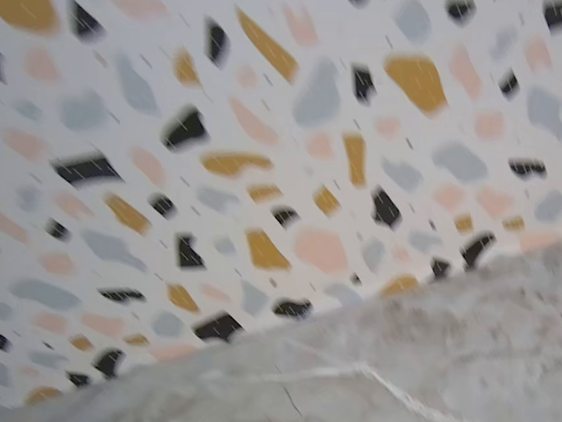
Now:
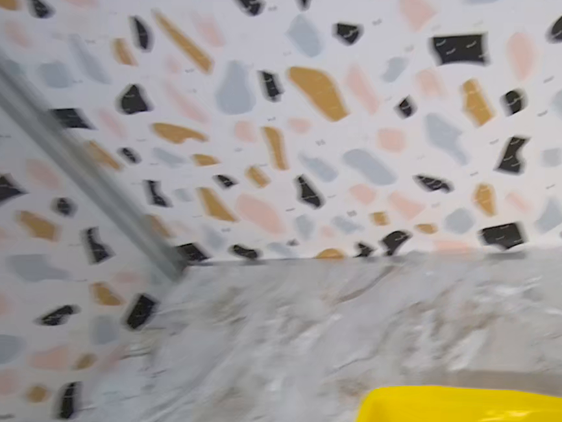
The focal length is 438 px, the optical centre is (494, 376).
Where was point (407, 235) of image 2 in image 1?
[119, 353]
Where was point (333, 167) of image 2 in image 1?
[5, 303]
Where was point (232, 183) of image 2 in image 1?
out of view
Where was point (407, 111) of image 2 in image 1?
[60, 234]
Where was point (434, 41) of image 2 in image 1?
[56, 168]
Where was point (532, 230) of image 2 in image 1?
[243, 315]
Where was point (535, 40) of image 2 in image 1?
[153, 150]
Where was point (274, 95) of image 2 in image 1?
out of view
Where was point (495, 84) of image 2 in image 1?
[135, 193]
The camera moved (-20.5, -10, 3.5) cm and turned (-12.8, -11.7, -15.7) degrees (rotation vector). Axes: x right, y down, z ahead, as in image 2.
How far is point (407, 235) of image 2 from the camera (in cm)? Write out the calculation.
Same point in image 1: (119, 353)
Lens distortion: small, but non-square pixels can throw off triangulation
Depth ≈ 57.7 cm
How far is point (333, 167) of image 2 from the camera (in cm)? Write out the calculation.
Same point in image 1: (5, 303)
Lens distortion: small, but non-square pixels can throw off triangulation
Depth ≈ 51.8 cm
